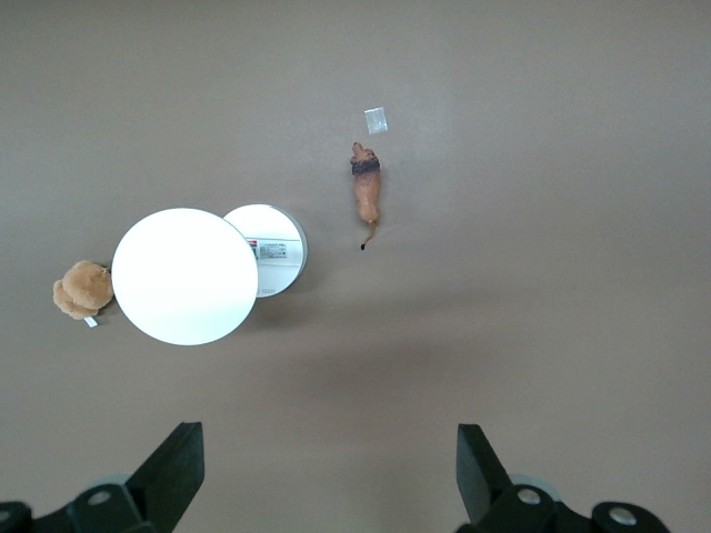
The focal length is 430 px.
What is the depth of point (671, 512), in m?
0.62
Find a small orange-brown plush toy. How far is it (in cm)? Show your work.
Location: (84, 289)
Edges: (61, 310), (107, 270)
Apparent size = sqrt((107 - 61)^2 + (310 - 270)^2) = 61 px
Actual size ≈ 7.6 cm
Distance = focal length * actual size / apparent size = 430 * 7.6 / 61 = 53.6 cm
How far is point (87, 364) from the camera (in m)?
0.60
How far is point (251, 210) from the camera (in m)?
0.53
